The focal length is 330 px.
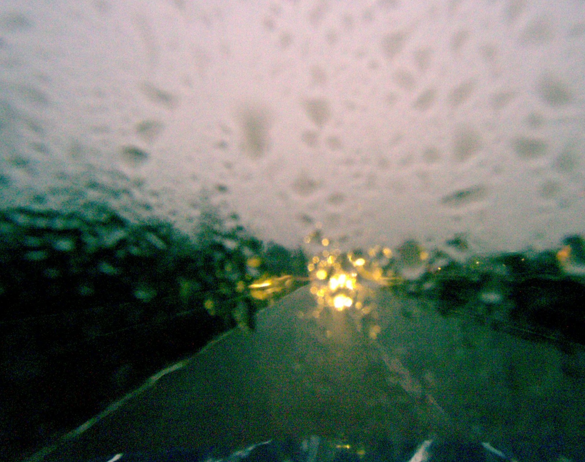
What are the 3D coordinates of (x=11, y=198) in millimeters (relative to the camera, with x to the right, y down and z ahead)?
(-7200, -772, 9339)

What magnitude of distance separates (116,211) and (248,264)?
17590 millimetres

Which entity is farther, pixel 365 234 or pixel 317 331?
pixel 317 331

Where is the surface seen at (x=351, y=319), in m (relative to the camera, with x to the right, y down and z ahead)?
(2.16, 3.14, 11.39)

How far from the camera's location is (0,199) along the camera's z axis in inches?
365

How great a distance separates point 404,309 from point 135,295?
44.0 ft

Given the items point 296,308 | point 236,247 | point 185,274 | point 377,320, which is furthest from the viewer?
point 236,247

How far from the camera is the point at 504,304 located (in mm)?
9641

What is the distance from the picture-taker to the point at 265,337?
8699 mm

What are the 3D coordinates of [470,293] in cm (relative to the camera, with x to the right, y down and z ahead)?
(693, 240, 1213)

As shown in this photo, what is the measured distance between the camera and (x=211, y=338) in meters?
8.86

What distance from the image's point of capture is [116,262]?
14.0 meters

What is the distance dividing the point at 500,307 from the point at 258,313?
9.67 metres

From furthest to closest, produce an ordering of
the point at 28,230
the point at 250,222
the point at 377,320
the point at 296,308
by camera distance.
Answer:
1. the point at 250,222
2. the point at 296,308
3. the point at 28,230
4. the point at 377,320

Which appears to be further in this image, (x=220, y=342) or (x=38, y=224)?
(x=38, y=224)

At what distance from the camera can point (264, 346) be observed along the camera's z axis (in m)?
7.73

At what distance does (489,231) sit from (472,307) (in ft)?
37.2

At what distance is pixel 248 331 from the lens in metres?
9.83

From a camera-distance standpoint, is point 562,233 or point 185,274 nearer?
point 562,233

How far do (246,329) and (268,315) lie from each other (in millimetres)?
3072

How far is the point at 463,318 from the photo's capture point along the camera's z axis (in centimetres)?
1023

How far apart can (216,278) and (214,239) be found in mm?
3154

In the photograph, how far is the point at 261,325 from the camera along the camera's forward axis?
11.0m
